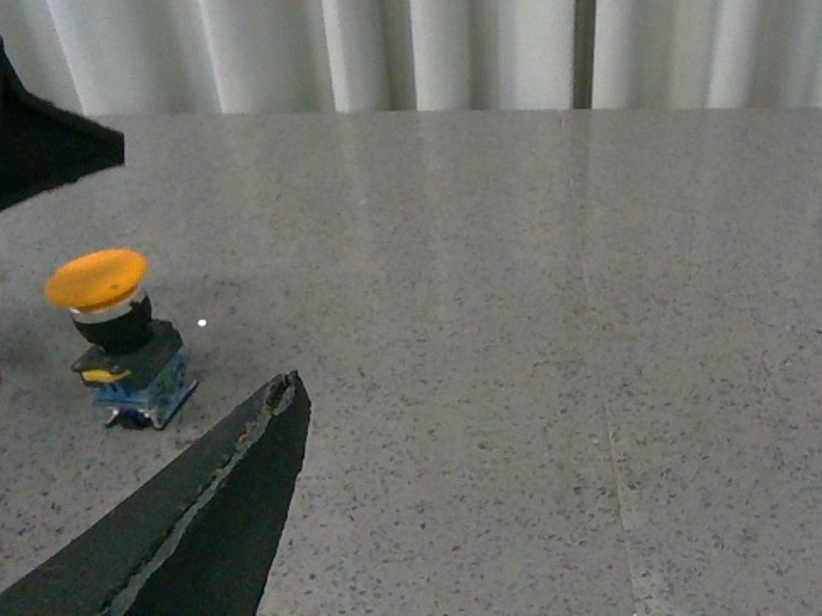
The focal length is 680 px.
### If you want to line up with the yellow cap near [94, 281], is it a left or a right move? Answer in JSON.
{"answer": "left"}

### From the camera, how far is the yellow cap near [94, 281]? Measure in metres. Answer in JSON.
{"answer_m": 0.283}

